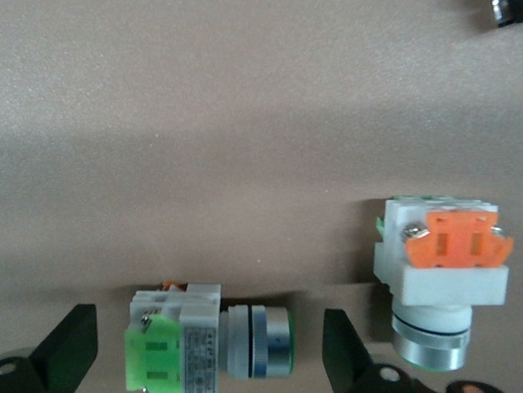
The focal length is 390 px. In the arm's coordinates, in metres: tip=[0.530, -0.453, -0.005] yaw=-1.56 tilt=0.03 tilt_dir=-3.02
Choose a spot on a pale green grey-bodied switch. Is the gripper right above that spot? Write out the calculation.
Pale green grey-bodied switch: at (202, 345)
Spot straight below the gripper: (210, 331)
Gap right in the picture ≈ -0.001 m
Gap up in the picture ≈ 0.009 m (measured in the arm's xy plane; from this camera angle, the point appears below the landing spot)
Picture right, in the arm's axes = (cos(yaw), sin(yaw)) = (cos(-1.56), sin(-1.56)) = (0.011, -1.000)
Picture up, in the arm's axes = (-sin(yaw), cos(yaw)) = (1.000, 0.011)
Move = gap right · picture right + gap up · picture up = -0.001 · (0.011, -1.000) + 0.009 · (1.000, 0.011) = (0.009, 0.001) m
New position = tip + move = (0.530, -0.453) + (0.009, 0.001) = (0.539, -0.452) m
Length of the move = √(0.009² + 0.001²) = 0.009 m
Lined up (within 0.02 m)? 0.009 < 0.02, so yes
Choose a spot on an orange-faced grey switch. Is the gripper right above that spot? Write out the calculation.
Orange-faced grey switch: at (445, 276)
Spot straight below the gripper: (210, 331)
Gap right in the picture ≈ 0.083 m
Gap up in the picture ≈ 0.034 m
Picture right, in the arm's axes = (cos(yaw), sin(yaw)) = (cos(-1.56), sin(-1.56)) = (0.011, -1.000)
Picture up, in the arm's axes = (-sin(yaw), cos(yaw)) = (1.000, 0.011)
Move = gap right · picture right + gap up · picture up = 0.083 · (0.011, -1.000) + 0.034 · (1.000, 0.011) = (0.035, -0.083) m
New position = tip + move = (0.530, -0.453) + (0.035, -0.083) = (0.565, -0.536) m
Length of the move = √(0.035² + (-0.083)²) = 0.090 m
Lined up (within 0.02 m)? 0.090 ≥ 0.02, so no
